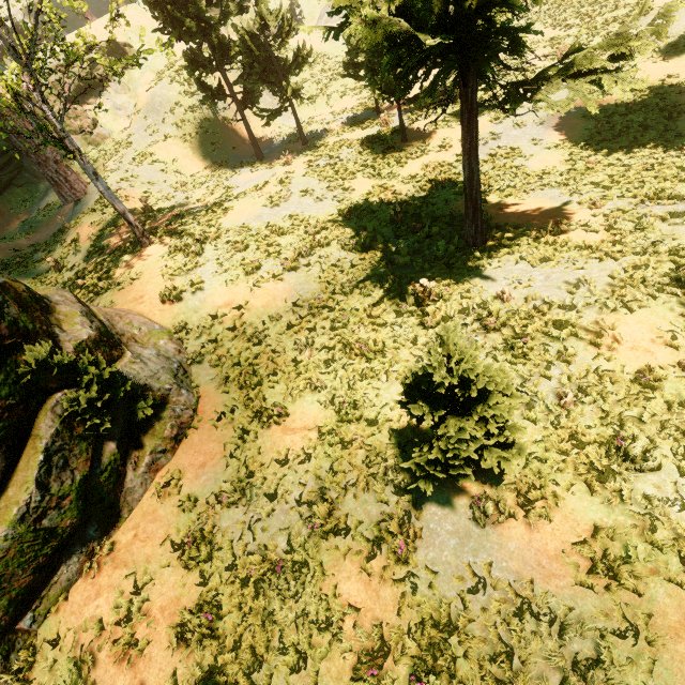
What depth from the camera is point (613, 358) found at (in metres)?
6.98

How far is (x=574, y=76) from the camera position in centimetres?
793

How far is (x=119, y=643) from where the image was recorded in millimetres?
6004

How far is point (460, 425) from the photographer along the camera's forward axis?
14.1 ft

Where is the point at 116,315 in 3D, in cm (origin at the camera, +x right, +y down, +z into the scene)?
(-665, -80, 1005)

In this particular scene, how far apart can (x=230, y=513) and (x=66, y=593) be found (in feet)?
11.3

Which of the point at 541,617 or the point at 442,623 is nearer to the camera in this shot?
the point at 541,617

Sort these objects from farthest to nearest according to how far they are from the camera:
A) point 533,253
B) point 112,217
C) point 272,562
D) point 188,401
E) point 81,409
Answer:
point 112,217
point 533,253
point 188,401
point 81,409
point 272,562

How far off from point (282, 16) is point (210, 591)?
25763mm

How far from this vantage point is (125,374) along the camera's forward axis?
8.37m

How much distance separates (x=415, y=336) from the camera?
29.9 feet

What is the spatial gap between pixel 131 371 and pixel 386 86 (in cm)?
1539

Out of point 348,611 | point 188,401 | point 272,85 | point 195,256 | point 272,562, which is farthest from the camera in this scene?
point 272,85

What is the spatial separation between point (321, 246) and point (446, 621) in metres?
11.0

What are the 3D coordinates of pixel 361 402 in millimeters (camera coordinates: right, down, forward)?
(445, 1436, 8133)

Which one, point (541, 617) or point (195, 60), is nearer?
point (541, 617)

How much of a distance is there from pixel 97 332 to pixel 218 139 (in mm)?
21944

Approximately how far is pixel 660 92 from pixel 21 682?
1150 inches

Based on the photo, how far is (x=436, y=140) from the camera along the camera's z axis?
676 inches

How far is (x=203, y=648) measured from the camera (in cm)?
562

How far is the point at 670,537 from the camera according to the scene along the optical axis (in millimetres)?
4953

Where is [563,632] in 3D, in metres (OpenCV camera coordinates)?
(2.97, 3.89, 4.61)

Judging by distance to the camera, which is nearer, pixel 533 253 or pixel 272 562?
pixel 272 562
